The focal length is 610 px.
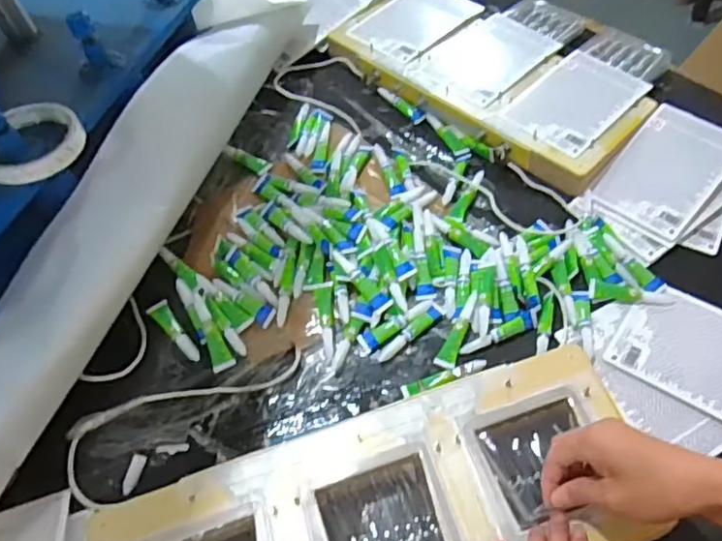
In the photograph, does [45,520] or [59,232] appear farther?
[59,232]

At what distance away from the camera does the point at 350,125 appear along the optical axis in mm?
777

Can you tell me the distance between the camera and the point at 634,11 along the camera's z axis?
2147 mm

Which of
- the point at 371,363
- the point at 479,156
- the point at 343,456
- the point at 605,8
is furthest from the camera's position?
the point at 605,8

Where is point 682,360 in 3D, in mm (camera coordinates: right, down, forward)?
(302, 85, 536)

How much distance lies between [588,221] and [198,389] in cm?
43.3

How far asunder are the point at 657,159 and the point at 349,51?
42.4 centimetres

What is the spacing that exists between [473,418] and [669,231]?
312 millimetres

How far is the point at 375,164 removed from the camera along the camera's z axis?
73.0 centimetres

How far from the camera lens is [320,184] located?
71.8 cm

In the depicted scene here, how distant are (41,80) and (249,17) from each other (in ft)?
0.795

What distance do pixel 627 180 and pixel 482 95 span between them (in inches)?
8.05

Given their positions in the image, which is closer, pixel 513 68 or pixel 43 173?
pixel 43 173

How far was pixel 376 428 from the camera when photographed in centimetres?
50.5

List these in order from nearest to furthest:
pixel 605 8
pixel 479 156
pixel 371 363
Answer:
pixel 371 363
pixel 479 156
pixel 605 8

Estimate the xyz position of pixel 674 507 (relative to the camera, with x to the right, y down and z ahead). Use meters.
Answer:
(0.203, 0.154, 0.370)

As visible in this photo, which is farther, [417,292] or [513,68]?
[513,68]

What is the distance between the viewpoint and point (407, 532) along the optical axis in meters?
0.468

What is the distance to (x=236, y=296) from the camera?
63.4 cm

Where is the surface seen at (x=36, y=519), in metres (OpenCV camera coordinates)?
(-0.261, 0.204, 0.535)

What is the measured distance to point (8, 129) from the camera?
0.576 metres

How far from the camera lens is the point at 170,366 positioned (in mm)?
610

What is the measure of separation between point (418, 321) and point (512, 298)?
9.7cm
